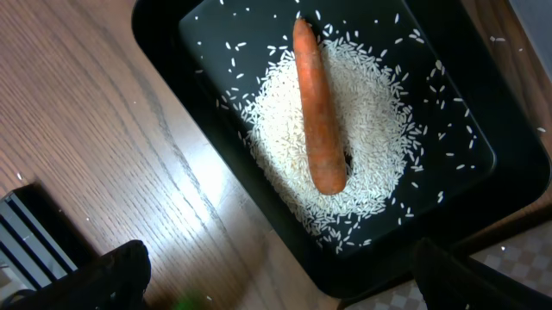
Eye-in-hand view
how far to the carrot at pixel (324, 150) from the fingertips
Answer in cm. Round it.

13

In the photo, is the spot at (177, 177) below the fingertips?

no

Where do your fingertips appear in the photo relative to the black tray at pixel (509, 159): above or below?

below

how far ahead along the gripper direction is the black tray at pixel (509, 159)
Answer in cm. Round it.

12

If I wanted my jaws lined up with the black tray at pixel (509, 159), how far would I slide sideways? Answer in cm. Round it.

right 18

